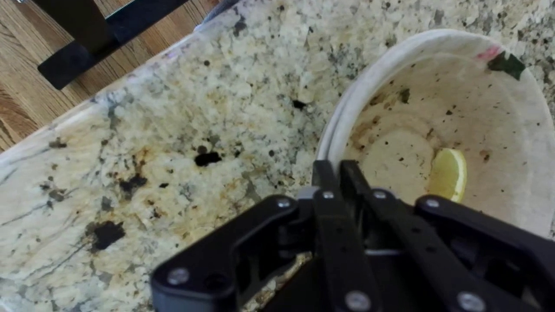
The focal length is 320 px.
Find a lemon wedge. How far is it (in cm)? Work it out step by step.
Location: (448, 173)
Opposite edges: (431, 171), (466, 177)
Apparent size = √((466 − 431)² + (177 − 171)²) = 36 px
True size ≈ 2.5 cm
Depth = focal length × true size / apparent size = 320 × 2.5 / 36 = 22.2 cm
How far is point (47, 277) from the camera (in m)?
0.198
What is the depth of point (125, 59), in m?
1.046
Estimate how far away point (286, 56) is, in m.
0.230
